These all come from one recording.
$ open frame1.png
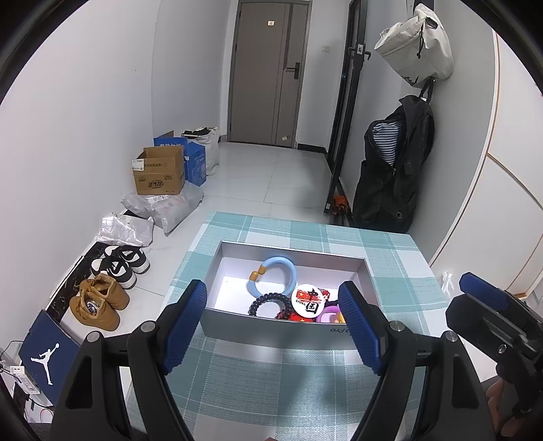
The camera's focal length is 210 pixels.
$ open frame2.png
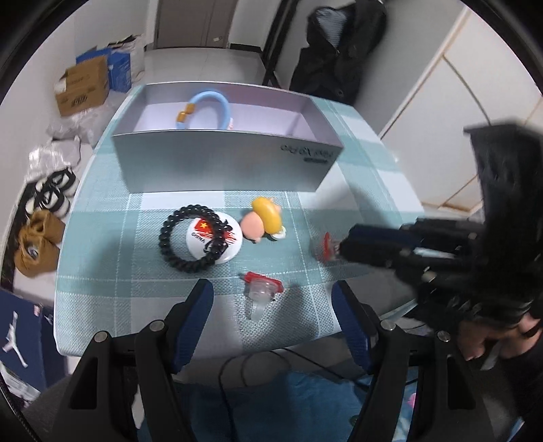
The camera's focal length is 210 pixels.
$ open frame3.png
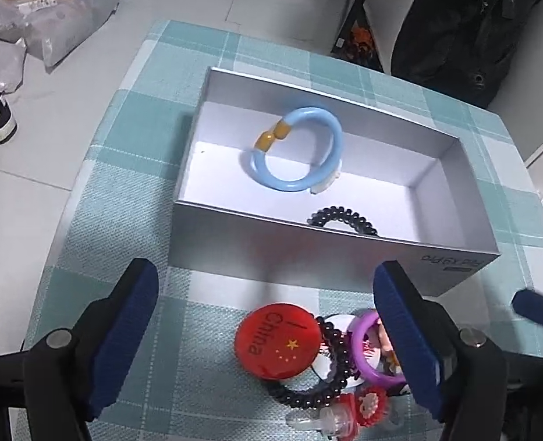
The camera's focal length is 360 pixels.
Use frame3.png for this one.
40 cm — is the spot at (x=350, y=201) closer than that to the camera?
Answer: Yes.
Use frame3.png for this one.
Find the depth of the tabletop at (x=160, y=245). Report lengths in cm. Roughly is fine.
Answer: 20 cm.
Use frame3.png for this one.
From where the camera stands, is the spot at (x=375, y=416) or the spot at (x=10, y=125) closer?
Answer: The spot at (x=375, y=416).
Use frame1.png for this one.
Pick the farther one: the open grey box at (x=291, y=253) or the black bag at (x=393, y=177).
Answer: The black bag.
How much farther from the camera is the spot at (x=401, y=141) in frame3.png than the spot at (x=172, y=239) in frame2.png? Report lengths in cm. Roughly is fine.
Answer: 9 cm.
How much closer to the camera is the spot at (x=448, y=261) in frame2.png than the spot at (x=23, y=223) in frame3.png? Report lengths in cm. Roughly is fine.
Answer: 48 cm.
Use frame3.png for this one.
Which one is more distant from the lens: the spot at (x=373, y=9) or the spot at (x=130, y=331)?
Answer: The spot at (x=373, y=9).
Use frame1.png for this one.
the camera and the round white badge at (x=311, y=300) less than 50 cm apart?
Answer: Yes.
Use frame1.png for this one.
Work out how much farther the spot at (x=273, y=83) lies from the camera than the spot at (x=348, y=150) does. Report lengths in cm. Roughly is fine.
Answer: 59 cm.
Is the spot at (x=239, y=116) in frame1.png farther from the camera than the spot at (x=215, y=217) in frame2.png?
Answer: Yes.
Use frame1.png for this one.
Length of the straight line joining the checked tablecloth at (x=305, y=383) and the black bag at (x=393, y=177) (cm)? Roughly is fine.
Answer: 55 cm.
